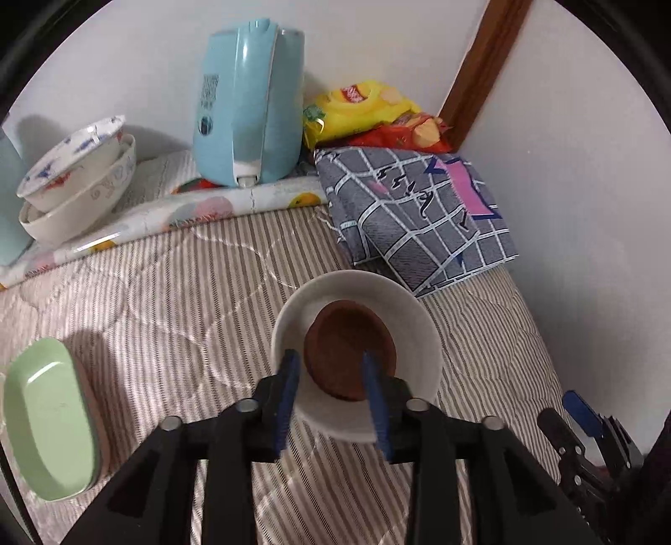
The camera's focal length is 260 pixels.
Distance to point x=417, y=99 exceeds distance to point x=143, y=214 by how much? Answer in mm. 179 millimetres
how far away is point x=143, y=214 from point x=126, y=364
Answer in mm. 157 millimetres
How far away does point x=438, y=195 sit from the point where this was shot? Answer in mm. 296 millimetres
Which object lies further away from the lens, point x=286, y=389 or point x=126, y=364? point x=126, y=364
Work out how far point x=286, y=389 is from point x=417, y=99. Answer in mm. 559 millimetres
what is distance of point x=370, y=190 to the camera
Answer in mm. 239 millimetres
